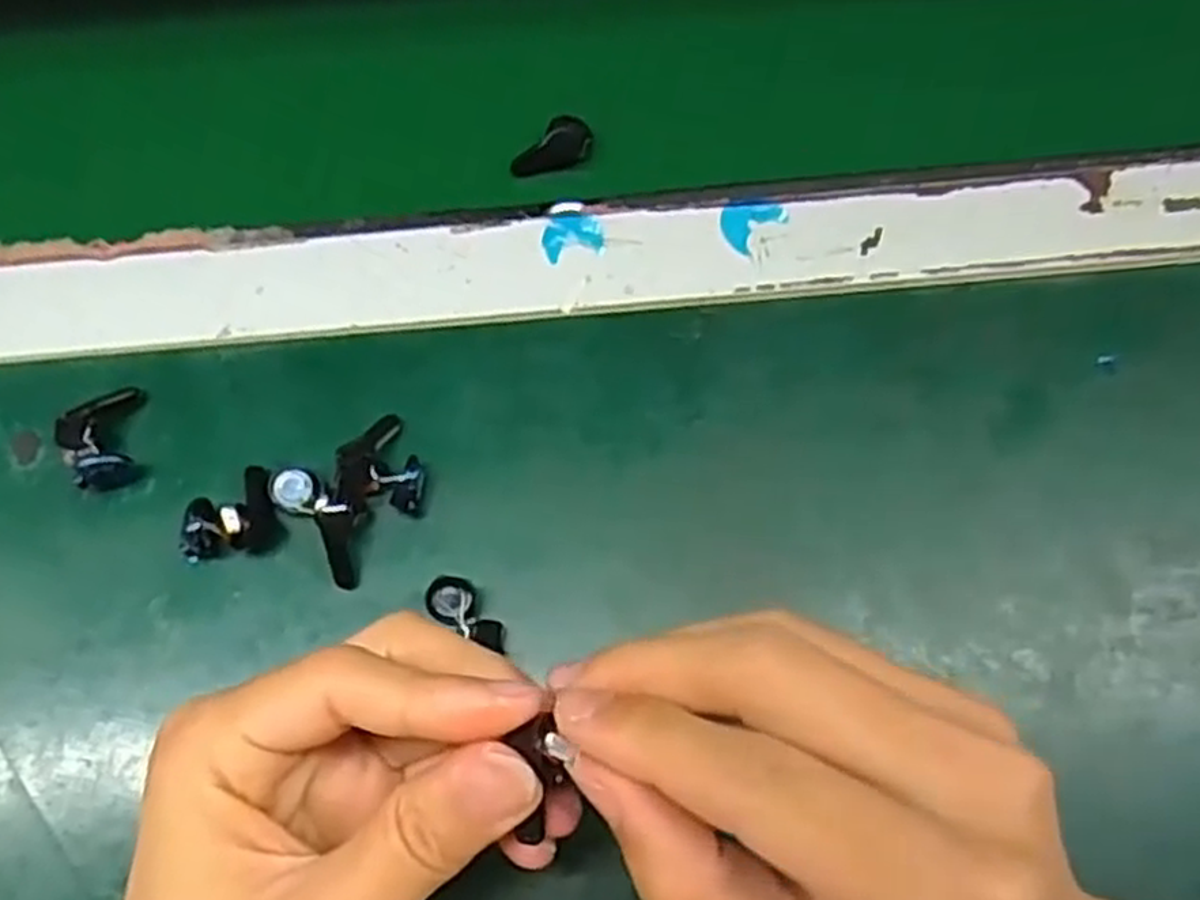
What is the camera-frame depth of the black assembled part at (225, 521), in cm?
32.1
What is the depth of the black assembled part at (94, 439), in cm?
33.1
